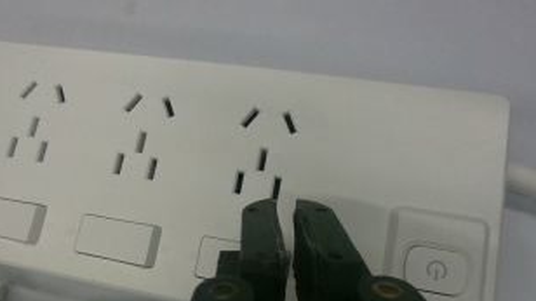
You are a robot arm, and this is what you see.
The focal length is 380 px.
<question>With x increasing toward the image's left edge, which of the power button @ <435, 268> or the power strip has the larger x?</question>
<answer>the power strip</answer>
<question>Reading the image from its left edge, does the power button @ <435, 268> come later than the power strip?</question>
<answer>yes</answer>
